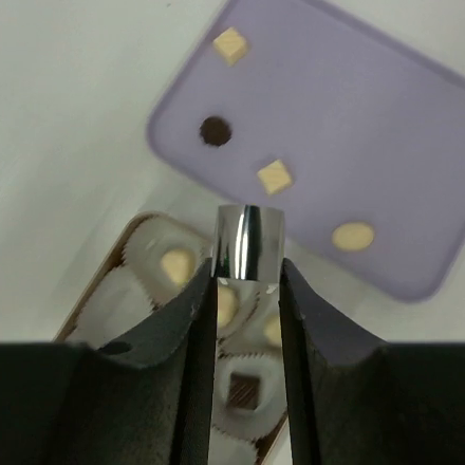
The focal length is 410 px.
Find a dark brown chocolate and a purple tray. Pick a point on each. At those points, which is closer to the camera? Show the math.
Dark brown chocolate: pixel (245, 386), depth ≈ 34.7 cm
Purple tray: pixel (393, 143), depth ≈ 39.3 cm
Compare the depths: 34.7 < 39.3
Closer to the camera: dark brown chocolate
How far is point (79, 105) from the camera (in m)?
0.399
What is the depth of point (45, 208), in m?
0.383
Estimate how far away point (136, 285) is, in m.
0.352
